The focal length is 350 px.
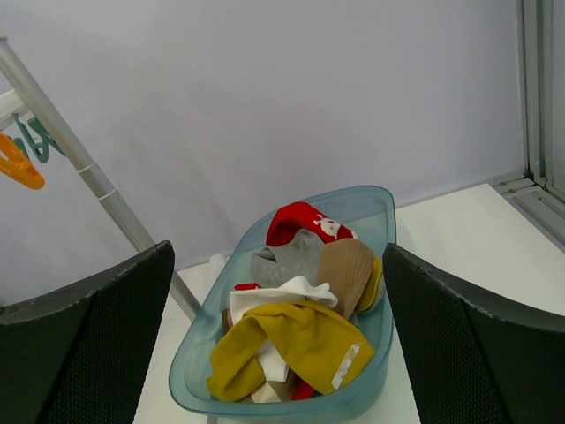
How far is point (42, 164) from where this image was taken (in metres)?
0.635

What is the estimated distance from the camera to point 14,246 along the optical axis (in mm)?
735

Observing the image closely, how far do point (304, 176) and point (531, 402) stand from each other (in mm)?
564

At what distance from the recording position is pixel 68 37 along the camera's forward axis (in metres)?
0.524

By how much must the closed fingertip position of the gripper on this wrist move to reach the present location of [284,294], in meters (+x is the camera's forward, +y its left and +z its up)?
(0.209, -0.004, -0.068)

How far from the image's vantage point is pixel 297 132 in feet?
1.908

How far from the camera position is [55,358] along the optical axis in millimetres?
74

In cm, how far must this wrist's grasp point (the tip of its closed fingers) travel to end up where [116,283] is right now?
6.7

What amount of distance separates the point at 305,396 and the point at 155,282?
0.278 meters

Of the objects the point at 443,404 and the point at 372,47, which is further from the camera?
the point at 372,47

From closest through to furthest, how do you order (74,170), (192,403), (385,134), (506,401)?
1. (506,401)
2. (192,403)
3. (385,134)
4. (74,170)

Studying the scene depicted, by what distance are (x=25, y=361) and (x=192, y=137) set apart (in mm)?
560

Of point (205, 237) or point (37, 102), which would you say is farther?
point (205, 237)

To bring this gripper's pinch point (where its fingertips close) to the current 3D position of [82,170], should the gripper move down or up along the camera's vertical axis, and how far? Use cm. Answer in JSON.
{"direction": "up", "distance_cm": 6.1}

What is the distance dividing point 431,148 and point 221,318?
1.430ft

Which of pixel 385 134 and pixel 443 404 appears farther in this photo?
pixel 385 134

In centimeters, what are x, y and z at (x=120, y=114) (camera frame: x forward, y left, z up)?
(57.8, 27.5, 16.4)

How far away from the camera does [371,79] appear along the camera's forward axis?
0.538 metres

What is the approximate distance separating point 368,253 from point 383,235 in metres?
0.058

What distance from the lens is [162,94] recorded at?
0.560m

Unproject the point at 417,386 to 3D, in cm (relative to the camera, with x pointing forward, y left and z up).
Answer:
(11.3, -4.4, -5.8)

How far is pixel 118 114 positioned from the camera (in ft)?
1.897

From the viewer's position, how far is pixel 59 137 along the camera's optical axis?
34.8cm

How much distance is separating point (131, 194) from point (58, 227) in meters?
0.193

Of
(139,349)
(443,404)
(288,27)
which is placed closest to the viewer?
(443,404)

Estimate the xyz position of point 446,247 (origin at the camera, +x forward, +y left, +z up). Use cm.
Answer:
(48.3, -22.8, -5.1)

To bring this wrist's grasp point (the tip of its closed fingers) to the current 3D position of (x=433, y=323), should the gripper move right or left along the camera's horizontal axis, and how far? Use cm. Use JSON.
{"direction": "right", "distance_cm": 4.7}
